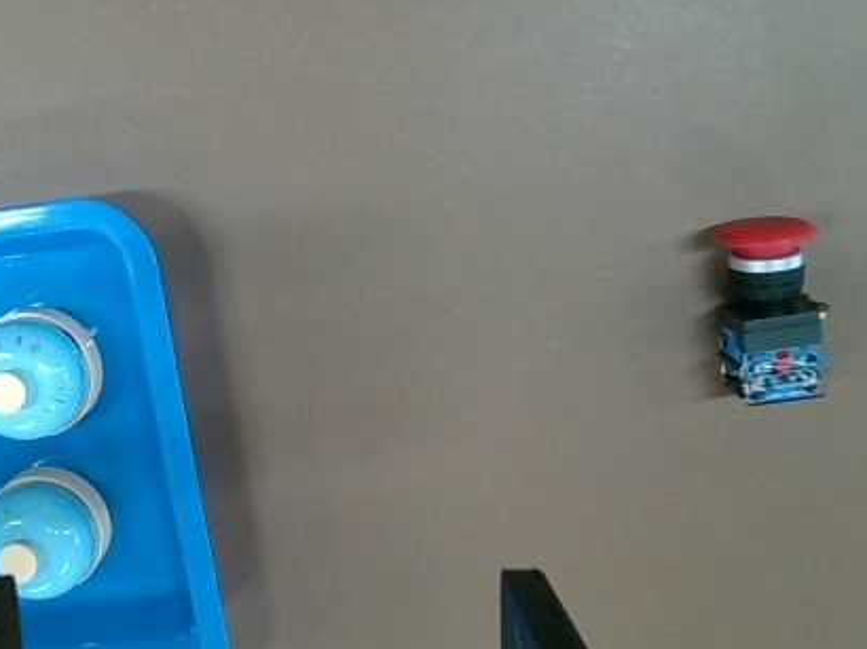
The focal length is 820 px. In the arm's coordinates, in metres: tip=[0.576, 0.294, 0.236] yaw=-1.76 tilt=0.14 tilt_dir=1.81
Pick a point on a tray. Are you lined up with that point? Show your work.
Tray: pixel (178, 476)
Where the gripper would land: (349, 326)
Offset right in the image ≈ -0.079 m
Offset up in the image ≈ -0.067 m
Image right, in the arm's axes = (cos(yaw), sin(yaw)) = (cos(-1.76), sin(-1.76)) = (-0.188, -0.982)
Image up, in the arm's axes = (-sin(yaw), cos(yaw)) = (0.982, -0.188)
Move = offset right × image right + offset up × image up = -0.079 × (-0.188, -0.982) + (-0.067) × (0.982, -0.188) = (-0.051, 0.090) m
New position = tip + move = (0.576, 0.294) + (-0.051, 0.090) = (0.525, 0.384) m
Distance to move = √((-0.051)² + 0.090²) = 0.103 m
Lined up (within 0.02 m)? 0.103 ≥ 0.02, so no
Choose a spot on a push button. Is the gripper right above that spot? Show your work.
Push button: pixel (770, 335)
Where the gripper would land: (349, 326)
Offset right in the image ≈ 0.183 m
Offset up in the image ≈ 0.005 m
Image right, in the arm's axes = (cos(yaw), sin(yaw)) = (cos(-1.76), sin(-1.76)) = (-0.188, -0.982)
Image up, in the arm's axes = (-sin(yaw), cos(yaw)) = (0.982, -0.188)
Move = offset right × image right + offset up × image up = 0.183 × (-0.188, -0.982) + 0.005 × (0.982, -0.188) = (-0.029, -0.181) m
New position = tip + move = (0.576, 0.294) + (-0.029, -0.181) = (0.547, 0.113) m
Distance to move = √((-0.029)² + (-0.181)²) = 0.183 m
Lined up (within 0.02 m)? 0.183 ≥ 0.02, so no
